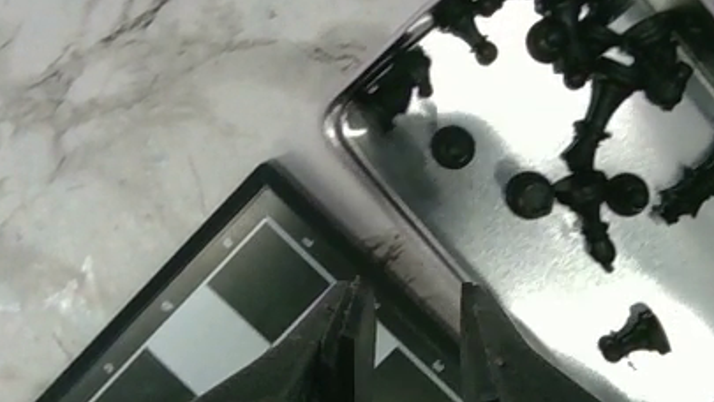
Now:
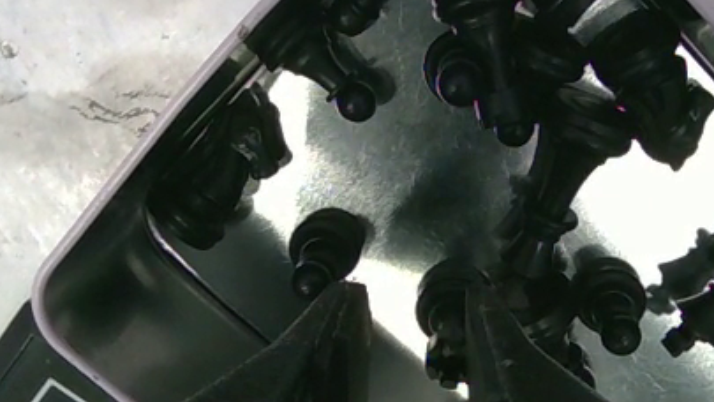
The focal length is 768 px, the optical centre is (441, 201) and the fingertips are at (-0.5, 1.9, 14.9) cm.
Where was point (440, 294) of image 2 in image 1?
[520, 179]
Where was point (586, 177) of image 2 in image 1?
[619, 103]
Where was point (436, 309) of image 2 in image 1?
[517, 189]
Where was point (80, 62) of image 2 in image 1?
[315, 23]
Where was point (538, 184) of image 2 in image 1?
[590, 106]
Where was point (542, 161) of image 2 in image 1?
[593, 92]
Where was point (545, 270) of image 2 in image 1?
[586, 164]
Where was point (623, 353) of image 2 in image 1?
[634, 215]
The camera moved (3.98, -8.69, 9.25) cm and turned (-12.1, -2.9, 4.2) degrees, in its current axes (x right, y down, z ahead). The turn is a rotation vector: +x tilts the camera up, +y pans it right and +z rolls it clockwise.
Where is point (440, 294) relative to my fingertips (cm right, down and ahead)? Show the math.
Same point in image 1: (520, 179)
Lens distortion: small
With the camera's turn undone = (520, 179) rotated by (12.1, 2.9, -4.2) degrees = (555, 5)
Shift in y = 5 - 294 = -289 px
Pixels from centre = 5 - 201 = -196 px
Depth = (focal length * move down - pixels from centre * move ahead) / shift = (768 * (-8.69) - (-196) * 9.25) / (-289) = (-6673.92 - (-1813)) / (-289) = -4860.92 / (-289) = 16.8 cm
Right of the camera = (x - centre x) * depth / focal length = (440 - 441) * 16.8 / 768 = 0.0 cm
Down from the camera = (y - centre y) * depth / focal length = (294 - 201) * 16.8 / 768 = 2.0 cm
From the fingertips = (right, down, depth) - fingertips = (0.0, 2.0, 16.8) - (-0.5, 1.9, 14.9) = (0.5, 0.1, 1.9) cm
Between the fingers? maybe
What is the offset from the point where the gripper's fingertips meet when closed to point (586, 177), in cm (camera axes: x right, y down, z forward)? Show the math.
Same point in image 1: (619, 103)
Lens distortion: small
With the camera's turn undone = (619, 103) rotated by (12.1, 2.9, -4.2) degrees = (657, -87)
Shift in y = -87 - 177 = -264 px
Pixels from centre = -87 - 201 = -288 px
Depth = (focal length * move down - pixels from centre * move ahead) / shift = (768 * (-8.69) - (-288) * 9.25) / (-264) = (-6673.92 - (-2664)) / (-264) = -4009.92 / (-264) = 15.2 cm
Right of the camera = (x - centre x) * depth / focal length = (586 - 441) * 15.2 / 768 = 2.9 cm
Down from the camera = (y - centre y) * depth / focal length = (177 - 201) * 15.2 / 768 = -0.5 cm
From the fingertips = (right, down, depth) - fingertips = (2.9, -0.5, 15.2) - (-0.5, 1.9, 14.9) = (3.4, -2.4, 0.3) cm
Between the fingers? no
